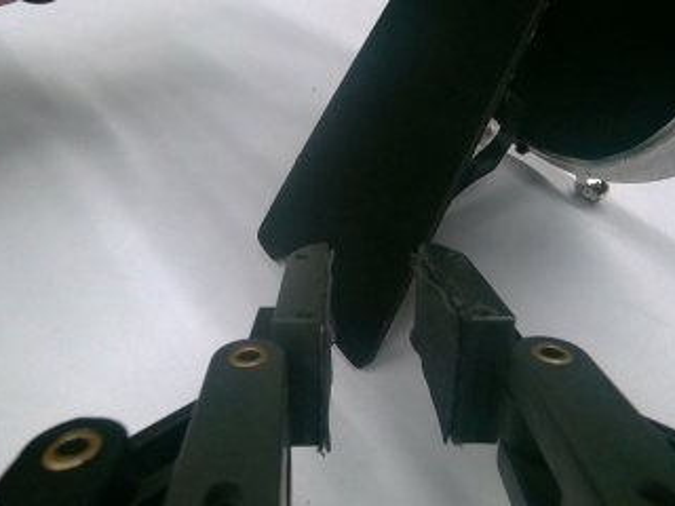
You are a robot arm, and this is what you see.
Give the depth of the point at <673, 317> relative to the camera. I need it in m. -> 0.157 metres.
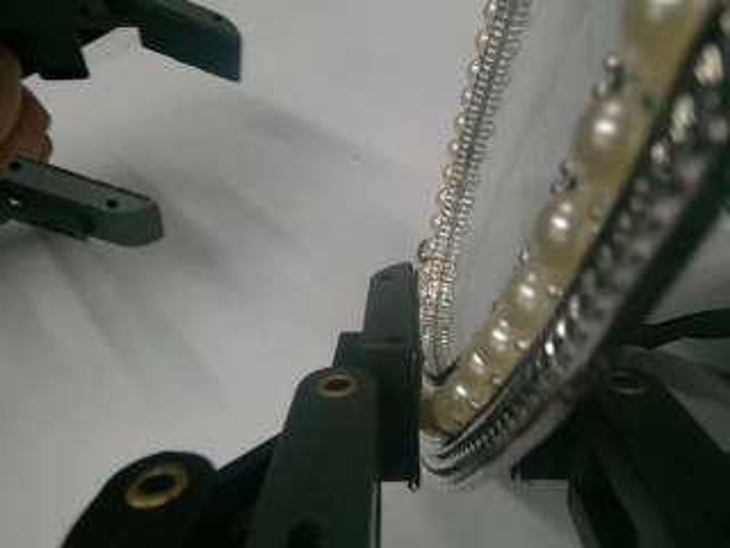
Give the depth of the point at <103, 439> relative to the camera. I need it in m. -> 0.182 metres.
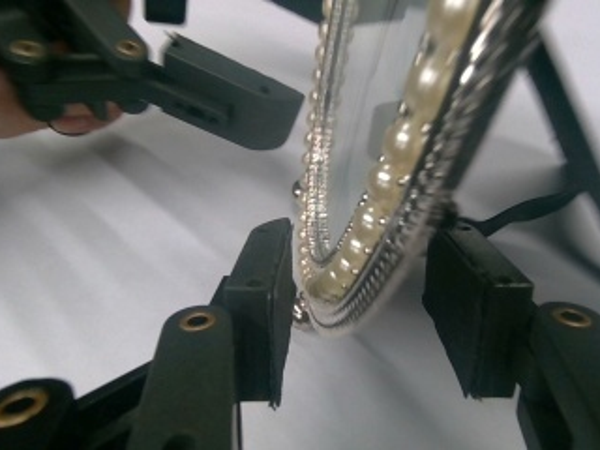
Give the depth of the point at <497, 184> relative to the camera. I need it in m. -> 0.161 metres.
